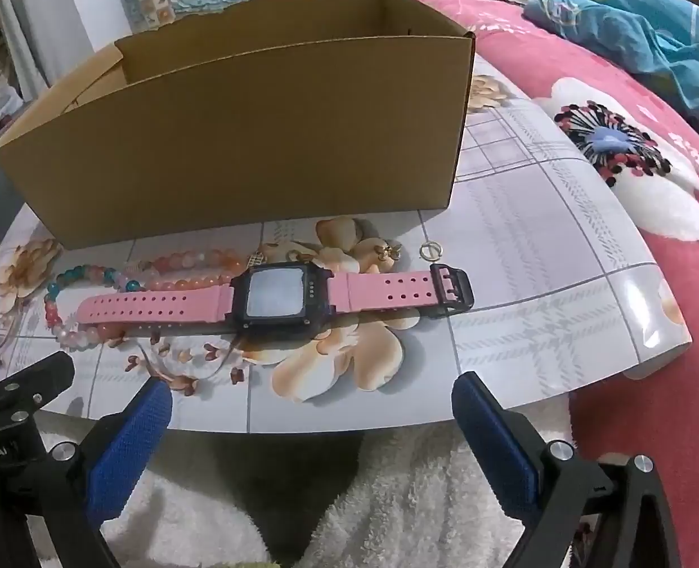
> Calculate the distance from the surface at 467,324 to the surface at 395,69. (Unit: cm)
13.1 cm
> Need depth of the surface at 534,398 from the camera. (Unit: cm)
14.3 cm
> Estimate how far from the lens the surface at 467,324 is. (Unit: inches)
6.7 in
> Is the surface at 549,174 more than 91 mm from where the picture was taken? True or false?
true
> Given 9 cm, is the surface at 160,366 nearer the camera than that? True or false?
false
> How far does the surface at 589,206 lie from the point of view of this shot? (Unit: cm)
18.6 cm
